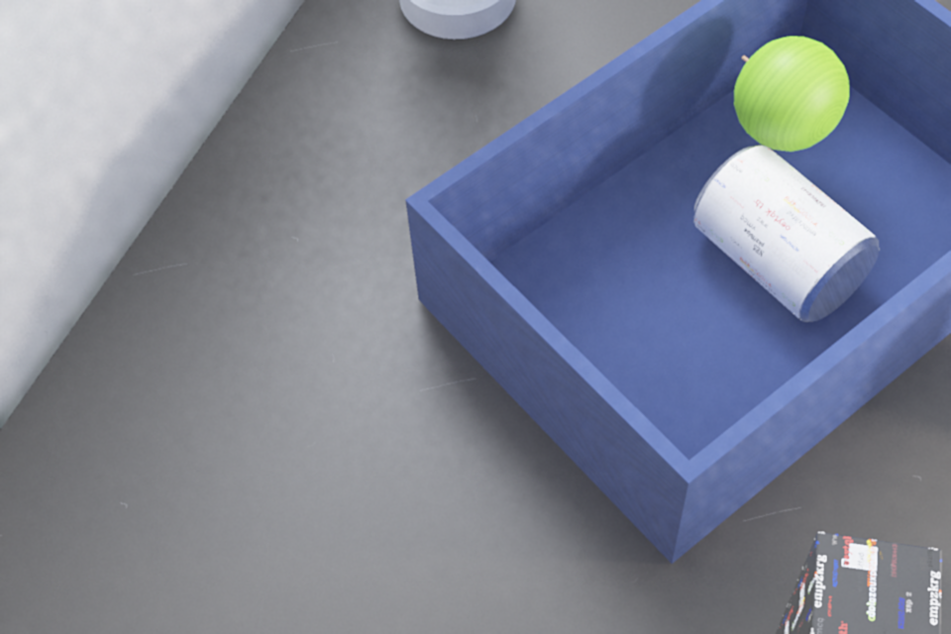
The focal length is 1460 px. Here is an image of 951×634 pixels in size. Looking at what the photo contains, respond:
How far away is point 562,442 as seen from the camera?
95.7 cm

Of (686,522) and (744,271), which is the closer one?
(686,522)

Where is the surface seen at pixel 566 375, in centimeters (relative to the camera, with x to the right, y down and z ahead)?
(5.5, 3.6, 87.9)

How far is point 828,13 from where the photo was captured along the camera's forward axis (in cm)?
108.5

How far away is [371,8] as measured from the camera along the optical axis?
117.9 centimetres

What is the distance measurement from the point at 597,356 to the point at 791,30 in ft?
1.026

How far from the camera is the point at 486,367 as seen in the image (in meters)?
0.994

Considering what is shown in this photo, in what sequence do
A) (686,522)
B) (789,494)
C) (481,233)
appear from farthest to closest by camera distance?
(481,233), (789,494), (686,522)

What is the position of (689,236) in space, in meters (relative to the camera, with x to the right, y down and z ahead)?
(0.154, -0.058, 1.048)

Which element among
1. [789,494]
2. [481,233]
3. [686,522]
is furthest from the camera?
[481,233]

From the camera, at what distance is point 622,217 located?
1059mm

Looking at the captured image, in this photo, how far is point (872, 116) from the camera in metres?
1.099

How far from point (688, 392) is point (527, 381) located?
4.61 inches

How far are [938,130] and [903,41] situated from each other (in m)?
0.073

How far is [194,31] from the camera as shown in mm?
1058

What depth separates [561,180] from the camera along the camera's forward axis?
3.380ft

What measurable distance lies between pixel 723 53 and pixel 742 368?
0.239 m

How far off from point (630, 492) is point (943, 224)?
32.8 cm

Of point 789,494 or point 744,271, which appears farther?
point 744,271

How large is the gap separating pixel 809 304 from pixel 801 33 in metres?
0.268

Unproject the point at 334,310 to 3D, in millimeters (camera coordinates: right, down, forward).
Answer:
(-100, -5, 1029)

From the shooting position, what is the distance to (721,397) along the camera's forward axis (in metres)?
0.979
